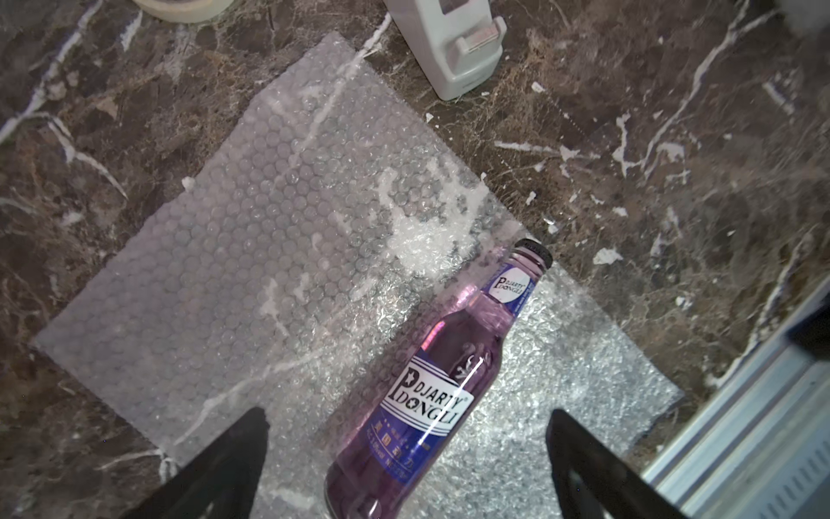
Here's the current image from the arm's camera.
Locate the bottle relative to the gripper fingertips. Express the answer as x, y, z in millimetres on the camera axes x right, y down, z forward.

[-16, 71, 84]

